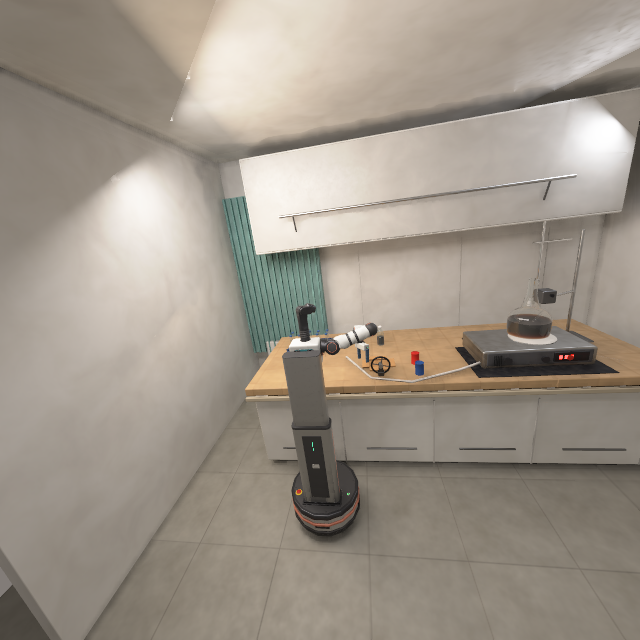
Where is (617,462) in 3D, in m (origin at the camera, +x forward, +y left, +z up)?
(2.113, -2.271, -1.088)

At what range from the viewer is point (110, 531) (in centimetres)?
175.7

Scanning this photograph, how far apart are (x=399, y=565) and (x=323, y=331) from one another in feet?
8.25

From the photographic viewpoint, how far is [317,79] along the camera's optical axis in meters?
1.84

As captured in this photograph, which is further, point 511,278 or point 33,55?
point 511,278

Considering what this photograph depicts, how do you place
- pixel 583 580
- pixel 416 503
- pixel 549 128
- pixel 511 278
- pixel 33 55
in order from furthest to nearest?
pixel 511 278 > pixel 549 128 > pixel 416 503 > pixel 583 580 > pixel 33 55

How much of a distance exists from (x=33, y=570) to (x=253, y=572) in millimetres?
1134

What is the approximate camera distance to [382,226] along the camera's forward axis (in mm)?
2927

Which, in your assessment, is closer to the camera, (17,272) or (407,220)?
(17,272)

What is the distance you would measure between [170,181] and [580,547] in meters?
4.09

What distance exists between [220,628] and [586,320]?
465.8cm

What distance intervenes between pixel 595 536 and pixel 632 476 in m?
0.72

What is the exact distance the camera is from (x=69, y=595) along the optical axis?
1.50 meters

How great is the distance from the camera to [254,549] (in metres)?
1.91

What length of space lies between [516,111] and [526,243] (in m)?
1.43

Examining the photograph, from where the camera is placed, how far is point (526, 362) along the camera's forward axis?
208.2 centimetres

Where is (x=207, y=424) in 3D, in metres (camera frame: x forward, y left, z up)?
(2.860, 1.162, -1.080)

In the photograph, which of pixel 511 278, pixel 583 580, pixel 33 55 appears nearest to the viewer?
pixel 33 55

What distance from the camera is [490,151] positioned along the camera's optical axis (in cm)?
259.3

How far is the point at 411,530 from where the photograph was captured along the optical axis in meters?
1.90

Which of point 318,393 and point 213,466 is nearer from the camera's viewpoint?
point 318,393

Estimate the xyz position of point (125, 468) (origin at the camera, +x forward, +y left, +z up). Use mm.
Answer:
(1893, 1330, -1016)

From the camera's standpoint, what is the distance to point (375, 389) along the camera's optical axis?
7.026ft
